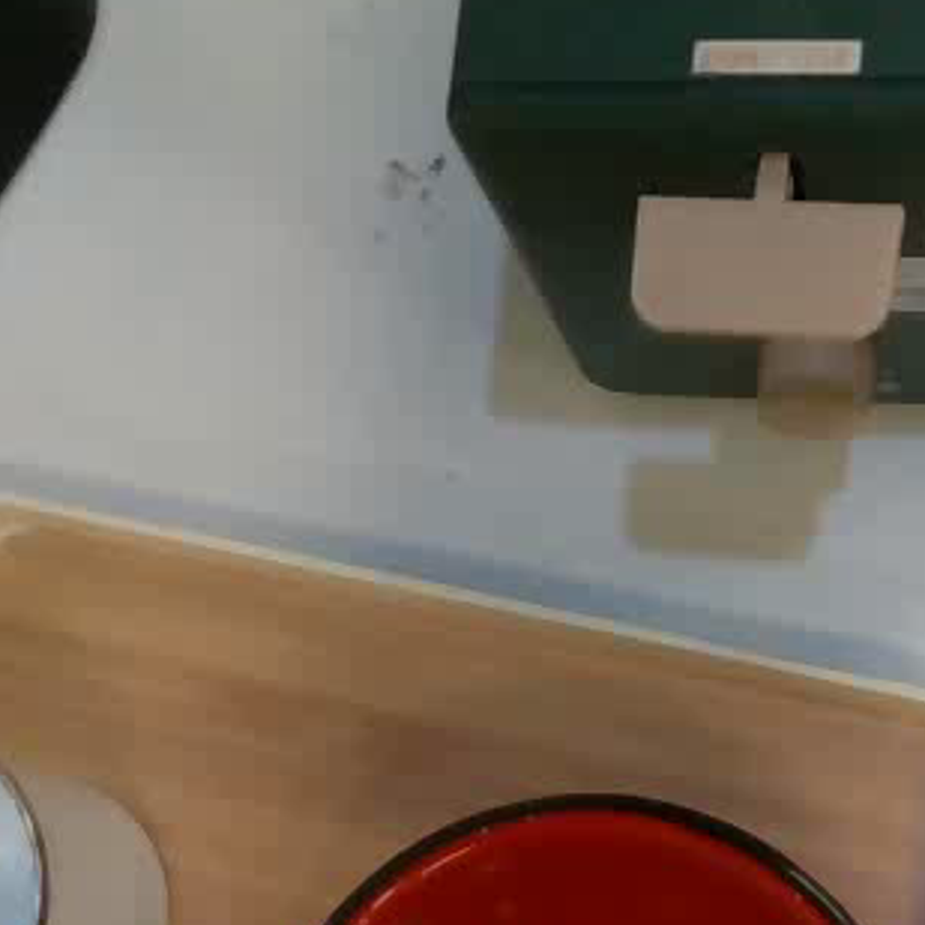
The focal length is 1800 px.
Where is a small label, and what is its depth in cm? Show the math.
Position in the image: (716, 58)
Edges: (693, 58), (860, 58)
Apparent span = 860 - 693 = 167 px
Real span ≈ 3.0 cm
Depth = focal length * real span / apparent span = 1800 * 3.0 / 167 = 32.3 cm
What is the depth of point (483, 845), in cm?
42.4
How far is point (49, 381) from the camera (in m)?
0.533
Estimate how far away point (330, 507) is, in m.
0.507
